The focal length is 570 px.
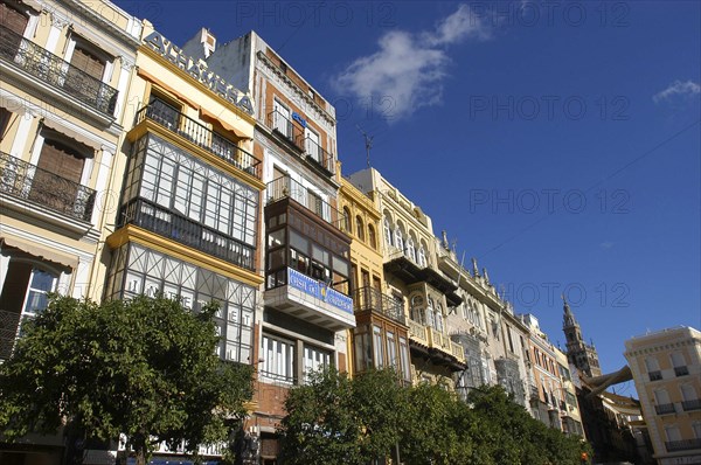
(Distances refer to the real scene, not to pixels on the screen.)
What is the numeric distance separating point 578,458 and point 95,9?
3093 centimetres

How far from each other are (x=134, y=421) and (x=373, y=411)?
689cm

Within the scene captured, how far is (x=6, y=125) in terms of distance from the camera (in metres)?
13.9

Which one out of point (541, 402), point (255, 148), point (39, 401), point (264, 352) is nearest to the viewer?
point (39, 401)

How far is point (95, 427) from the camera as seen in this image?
978 centimetres

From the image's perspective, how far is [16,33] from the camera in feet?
48.6

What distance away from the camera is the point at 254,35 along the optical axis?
23.8 meters

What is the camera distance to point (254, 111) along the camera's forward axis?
21.9 m

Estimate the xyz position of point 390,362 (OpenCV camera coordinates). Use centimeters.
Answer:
(161, 521, 2270)

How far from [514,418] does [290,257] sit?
11.8 metres

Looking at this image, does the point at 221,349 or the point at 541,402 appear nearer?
the point at 221,349

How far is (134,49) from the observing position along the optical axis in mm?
17984

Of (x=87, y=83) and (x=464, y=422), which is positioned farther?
(x=464, y=422)

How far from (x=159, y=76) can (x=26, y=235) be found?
7.59m

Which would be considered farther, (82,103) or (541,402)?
(541,402)

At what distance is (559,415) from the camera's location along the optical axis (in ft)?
150

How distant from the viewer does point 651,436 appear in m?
56.3

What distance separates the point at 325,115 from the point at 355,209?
474cm

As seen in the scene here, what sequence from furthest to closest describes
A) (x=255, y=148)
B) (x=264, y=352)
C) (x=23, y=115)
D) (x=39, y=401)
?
(x=255, y=148) → (x=264, y=352) → (x=23, y=115) → (x=39, y=401)

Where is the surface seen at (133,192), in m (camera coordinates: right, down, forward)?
(-5.90, -1.10, 15.45)

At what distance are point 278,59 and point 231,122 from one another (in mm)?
5840

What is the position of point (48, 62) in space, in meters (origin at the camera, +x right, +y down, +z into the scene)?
(-8.06, -4.54, 15.16)

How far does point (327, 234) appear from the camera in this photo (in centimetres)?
2208
